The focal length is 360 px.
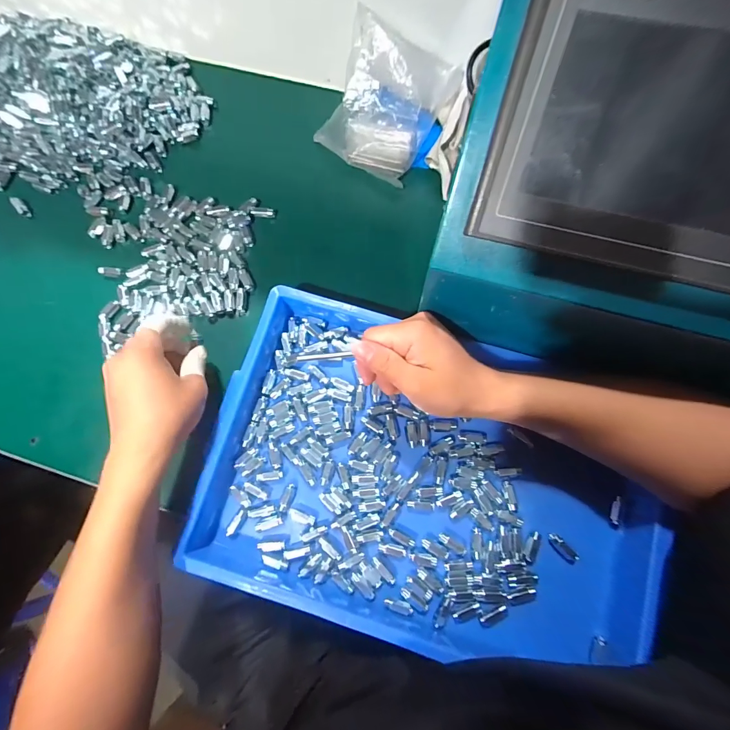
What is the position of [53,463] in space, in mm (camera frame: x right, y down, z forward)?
(-472, 149, 547)

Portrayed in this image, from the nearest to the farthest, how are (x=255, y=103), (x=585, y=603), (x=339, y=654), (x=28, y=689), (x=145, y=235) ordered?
(x=28, y=689), (x=585, y=603), (x=339, y=654), (x=145, y=235), (x=255, y=103)

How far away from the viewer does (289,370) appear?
0.400 metres

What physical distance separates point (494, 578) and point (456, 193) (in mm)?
342

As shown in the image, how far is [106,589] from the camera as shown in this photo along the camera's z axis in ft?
0.888

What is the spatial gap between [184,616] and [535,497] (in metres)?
0.462

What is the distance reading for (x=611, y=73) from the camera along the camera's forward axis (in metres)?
0.197

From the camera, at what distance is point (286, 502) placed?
376 millimetres

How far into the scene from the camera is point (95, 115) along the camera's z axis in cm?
47.1

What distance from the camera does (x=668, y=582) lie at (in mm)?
308

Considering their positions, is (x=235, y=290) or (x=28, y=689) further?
(x=235, y=290)

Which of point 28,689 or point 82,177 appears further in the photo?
point 82,177

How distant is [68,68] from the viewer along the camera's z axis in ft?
1.536

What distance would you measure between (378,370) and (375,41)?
1.185ft

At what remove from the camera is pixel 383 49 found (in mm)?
388

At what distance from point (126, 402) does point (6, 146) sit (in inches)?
18.28

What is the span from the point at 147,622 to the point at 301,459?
0.179 metres

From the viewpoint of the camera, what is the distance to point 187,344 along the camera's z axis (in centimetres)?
38.0

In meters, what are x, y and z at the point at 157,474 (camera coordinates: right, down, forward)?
(-0.172, 0.091, 0.299)

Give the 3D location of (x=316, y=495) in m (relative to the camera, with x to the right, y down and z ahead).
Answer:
(-0.051, 0.136, 0.377)

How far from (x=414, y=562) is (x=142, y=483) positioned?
0.841ft

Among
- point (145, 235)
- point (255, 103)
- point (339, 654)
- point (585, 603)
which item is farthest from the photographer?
point (255, 103)
